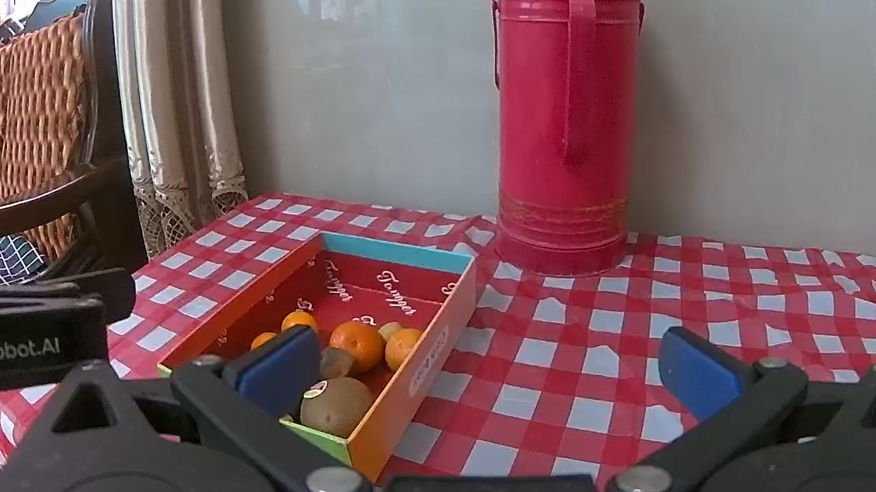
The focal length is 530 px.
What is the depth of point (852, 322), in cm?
43.1
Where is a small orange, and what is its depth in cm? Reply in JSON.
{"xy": [357, 337], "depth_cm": 39.1}
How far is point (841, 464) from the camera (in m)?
0.052
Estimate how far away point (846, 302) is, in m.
0.448
